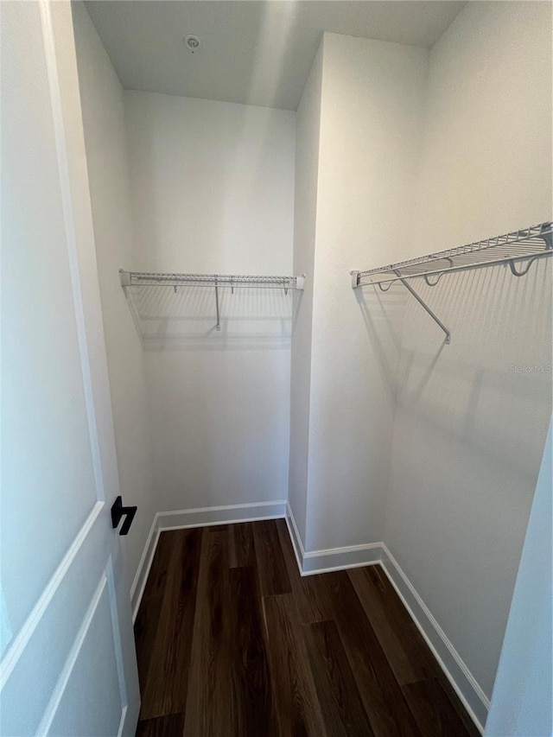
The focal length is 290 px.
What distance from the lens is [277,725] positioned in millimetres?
1119

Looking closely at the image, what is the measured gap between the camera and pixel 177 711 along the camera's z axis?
1.15 m

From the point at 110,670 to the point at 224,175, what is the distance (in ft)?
7.07

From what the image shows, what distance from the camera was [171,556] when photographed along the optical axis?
185 cm

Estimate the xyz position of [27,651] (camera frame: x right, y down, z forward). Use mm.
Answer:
(-409, 466, 481)

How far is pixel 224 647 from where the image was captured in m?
1.36

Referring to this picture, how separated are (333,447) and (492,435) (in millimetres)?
741

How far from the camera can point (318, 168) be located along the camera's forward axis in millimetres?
1328

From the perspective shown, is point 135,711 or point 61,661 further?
point 135,711

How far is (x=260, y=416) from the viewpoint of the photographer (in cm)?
201

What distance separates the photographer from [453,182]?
47.3 inches

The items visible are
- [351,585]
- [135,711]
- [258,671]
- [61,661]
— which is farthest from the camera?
[351,585]

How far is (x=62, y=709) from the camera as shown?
59 cm

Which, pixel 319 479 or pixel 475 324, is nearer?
pixel 475 324

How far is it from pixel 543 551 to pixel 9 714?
0.83 metres

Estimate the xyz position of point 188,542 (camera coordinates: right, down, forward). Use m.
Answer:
(-0.59, 1.16, 1.96)

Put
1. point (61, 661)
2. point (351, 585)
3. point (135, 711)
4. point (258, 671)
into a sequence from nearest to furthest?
point (61, 661) → point (135, 711) → point (258, 671) → point (351, 585)

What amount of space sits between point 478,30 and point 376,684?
2607 mm

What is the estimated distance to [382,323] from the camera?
151 centimetres

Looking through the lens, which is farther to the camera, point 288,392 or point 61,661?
point 288,392

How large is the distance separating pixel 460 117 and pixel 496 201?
1.46 feet

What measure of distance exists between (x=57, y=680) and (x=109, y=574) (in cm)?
29

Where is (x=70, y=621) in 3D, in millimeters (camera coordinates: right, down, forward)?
(-442, 543, 628)
